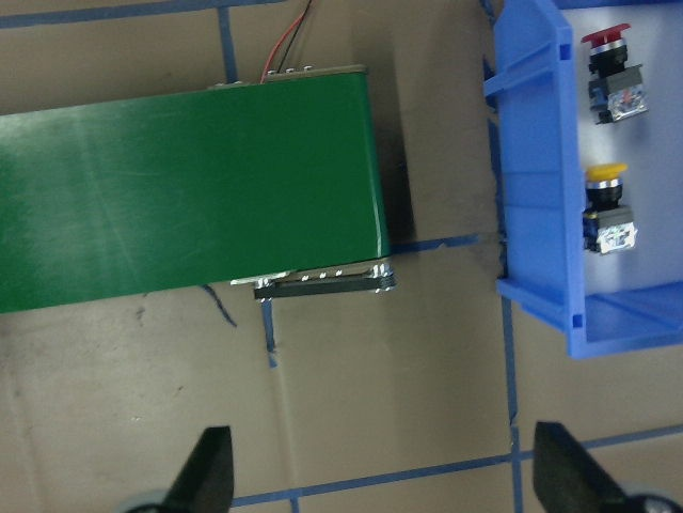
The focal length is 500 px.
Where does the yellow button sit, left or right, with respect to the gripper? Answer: Right.
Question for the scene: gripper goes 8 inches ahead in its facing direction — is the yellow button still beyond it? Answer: Yep.
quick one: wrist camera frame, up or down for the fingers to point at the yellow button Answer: Up.
